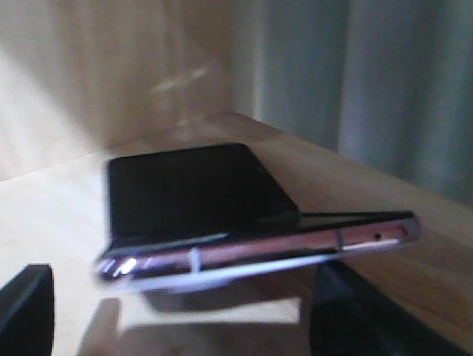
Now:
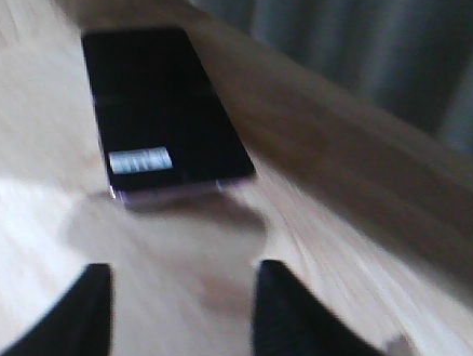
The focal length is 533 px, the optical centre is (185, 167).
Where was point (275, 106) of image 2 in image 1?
[397, 257]
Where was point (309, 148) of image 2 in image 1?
out of view
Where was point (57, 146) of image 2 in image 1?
hidden
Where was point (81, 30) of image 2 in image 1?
[107, 155]
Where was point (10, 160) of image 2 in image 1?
out of view
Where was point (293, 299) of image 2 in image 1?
on the gripper
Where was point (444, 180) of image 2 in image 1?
out of view
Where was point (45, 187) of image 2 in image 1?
out of view
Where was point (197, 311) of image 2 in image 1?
out of view
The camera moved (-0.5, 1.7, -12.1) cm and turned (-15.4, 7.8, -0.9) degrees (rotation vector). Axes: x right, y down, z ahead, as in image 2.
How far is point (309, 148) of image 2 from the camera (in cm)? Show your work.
In image 1: out of view, so can't triangulate
Depth ≈ 31.4 cm
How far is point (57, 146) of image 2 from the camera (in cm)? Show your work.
In image 1: hidden, so can't triangulate
Depth ≈ 30.7 cm
